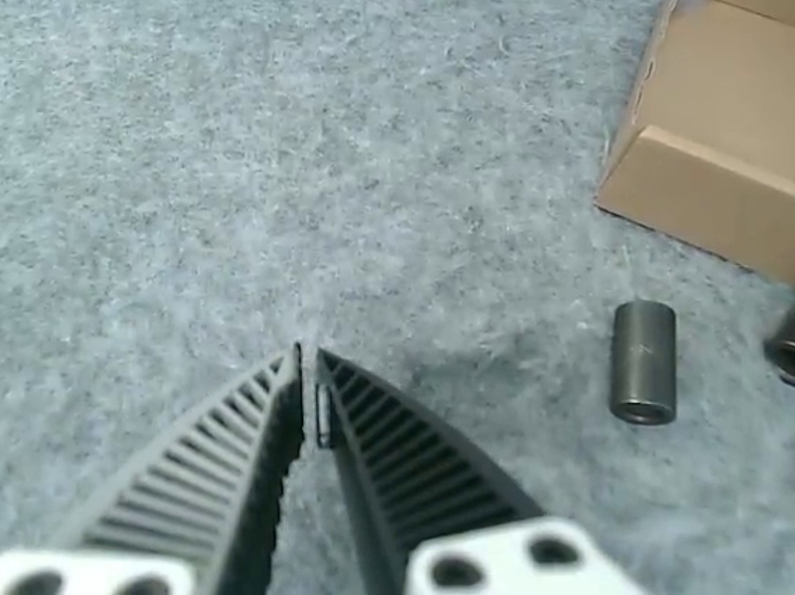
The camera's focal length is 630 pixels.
the dark grey cylindrical sleeve at pixel (x=645, y=350) estimated length: 3.8 cm
the dark grey cylindrical sleeve at pixel (x=645, y=350) → the cardboard box at pixel (x=710, y=132) length: 12.5 cm
the cardboard box at pixel (x=710, y=132) observed depth: 26.8 cm
